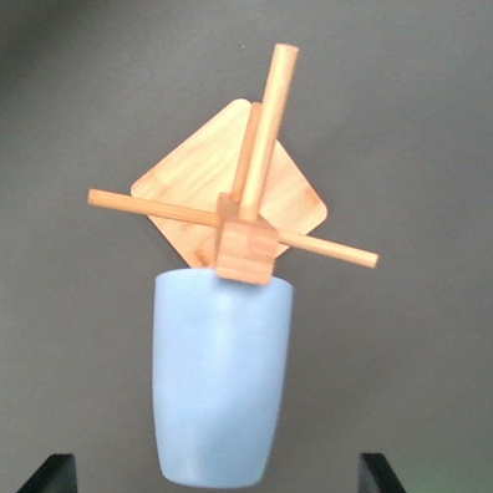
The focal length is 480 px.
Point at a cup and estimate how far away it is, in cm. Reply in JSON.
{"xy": [220, 330], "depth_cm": 24.1}
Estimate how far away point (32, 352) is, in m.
0.57
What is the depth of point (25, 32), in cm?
48.7
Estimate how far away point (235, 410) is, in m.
0.24
